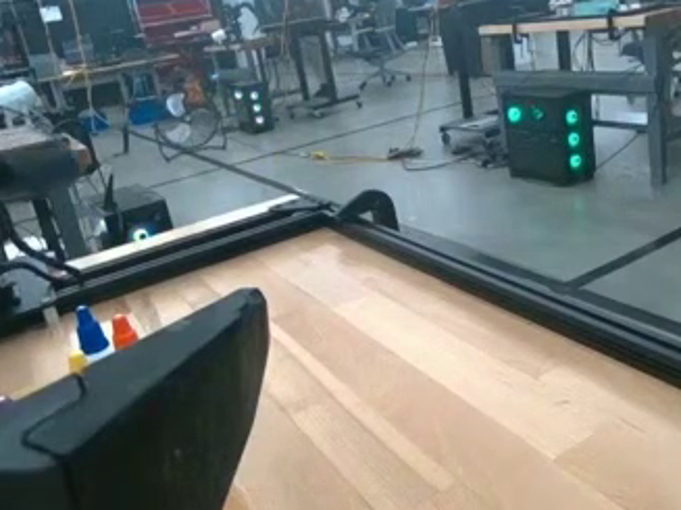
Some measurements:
| d(the surface at x=625, y=379, the surface at x=230, y=23) | 4.7 m |
| distance camera to the surface at x=600, y=80 | 3.0 m |
| nearer to lens (the surface at x=575, y=350 / the surface at x=230, y=23) | The surface at x=575, y=350 |
| farther item, the surface at x=211, y=3 vs the surface at x=677, y=19 | The surface at x=211, y=3 |
